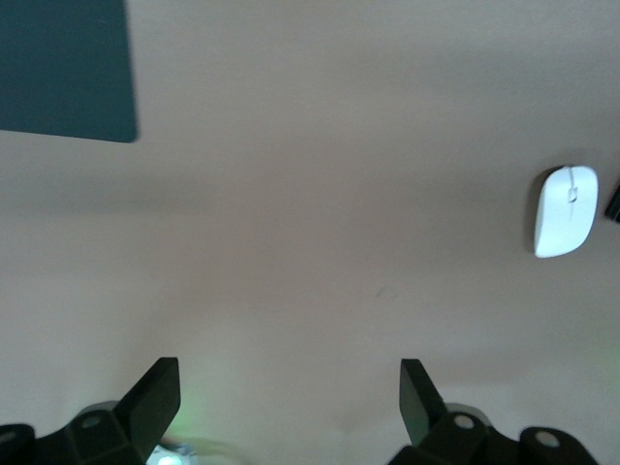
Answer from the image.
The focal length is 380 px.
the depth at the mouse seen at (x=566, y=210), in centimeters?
40.2 cm.

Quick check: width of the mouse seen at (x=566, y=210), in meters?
0.064 m.

